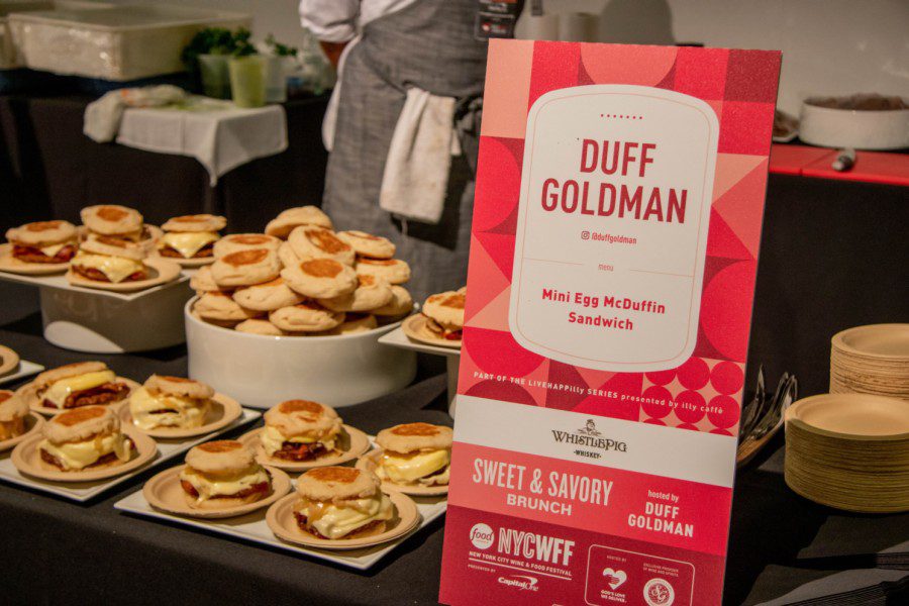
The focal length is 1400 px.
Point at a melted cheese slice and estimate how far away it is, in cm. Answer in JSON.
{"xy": [345, 515], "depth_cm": 140.8}
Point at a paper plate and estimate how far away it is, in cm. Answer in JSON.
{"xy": [298, 536], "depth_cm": 139.5}
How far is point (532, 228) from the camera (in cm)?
126.5
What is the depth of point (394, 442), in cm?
153.2
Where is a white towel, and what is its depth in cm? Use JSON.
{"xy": [420, 158], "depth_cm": 288.7}
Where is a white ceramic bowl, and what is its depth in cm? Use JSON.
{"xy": [295, 364], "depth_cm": 175.9}
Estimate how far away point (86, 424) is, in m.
1.545
